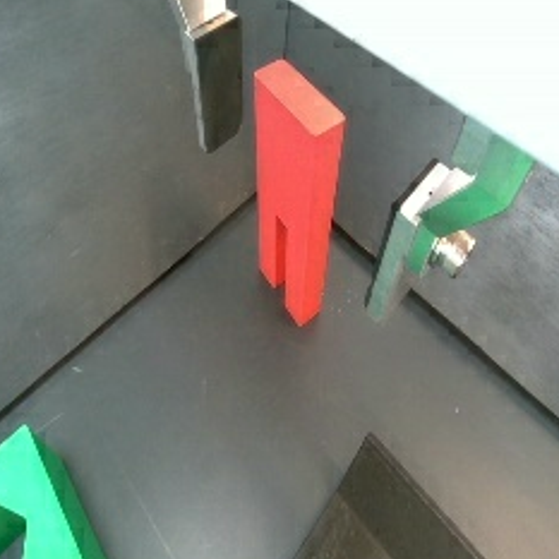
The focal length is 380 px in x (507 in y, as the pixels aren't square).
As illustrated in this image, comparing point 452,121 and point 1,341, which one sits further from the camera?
point 452,121

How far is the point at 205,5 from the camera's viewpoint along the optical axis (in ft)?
0.489

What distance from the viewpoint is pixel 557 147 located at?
0.062m

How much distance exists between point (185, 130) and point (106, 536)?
260 millimetres

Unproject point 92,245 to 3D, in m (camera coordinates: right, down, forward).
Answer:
(-0.158, -0.021, 0.311)

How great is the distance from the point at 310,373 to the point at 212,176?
0.565 feet

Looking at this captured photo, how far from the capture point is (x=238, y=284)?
351mm

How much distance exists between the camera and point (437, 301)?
327 millimetres

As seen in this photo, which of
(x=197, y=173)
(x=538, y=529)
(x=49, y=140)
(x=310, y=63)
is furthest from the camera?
(x=310, y=63)

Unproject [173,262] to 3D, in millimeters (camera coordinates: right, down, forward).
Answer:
(-99, -12, 350)

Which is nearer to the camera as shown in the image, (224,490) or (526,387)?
(224,490)

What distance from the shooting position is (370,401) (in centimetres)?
30.0

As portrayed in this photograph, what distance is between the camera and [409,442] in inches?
11.25

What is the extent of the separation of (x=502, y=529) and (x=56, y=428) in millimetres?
329

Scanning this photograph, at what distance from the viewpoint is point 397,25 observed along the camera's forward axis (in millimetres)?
72

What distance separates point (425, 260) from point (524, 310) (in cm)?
23.8

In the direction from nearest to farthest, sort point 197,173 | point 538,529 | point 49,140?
point 538,529 < point 49,140 < point 197,173

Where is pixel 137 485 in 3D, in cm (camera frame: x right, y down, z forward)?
(-10.2, 11.2, 26.6)

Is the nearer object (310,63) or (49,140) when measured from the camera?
(49,140)

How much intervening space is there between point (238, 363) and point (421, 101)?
0.236 meters

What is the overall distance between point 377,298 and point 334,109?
0.124 metres

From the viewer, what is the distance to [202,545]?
24.9 centimetres

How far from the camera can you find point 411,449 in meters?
0.283
